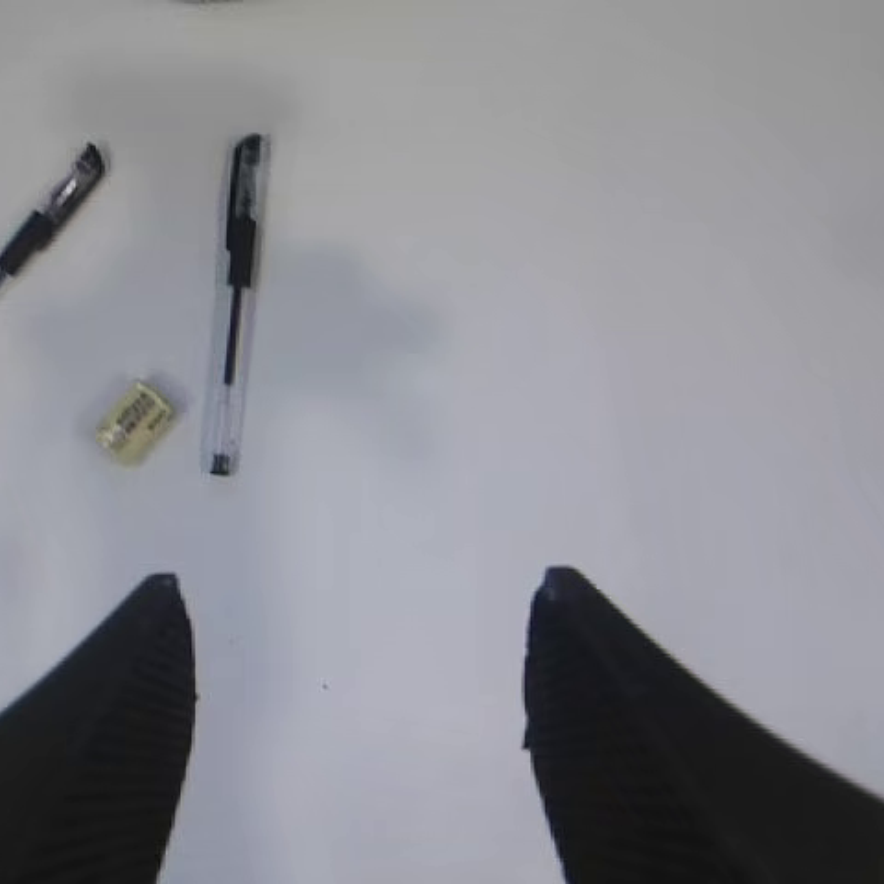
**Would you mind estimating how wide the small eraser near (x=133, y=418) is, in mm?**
Approx. 23 mm

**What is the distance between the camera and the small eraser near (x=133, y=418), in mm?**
Approx. 385 mm

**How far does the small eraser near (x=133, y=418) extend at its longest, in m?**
Approx. 0.034 m

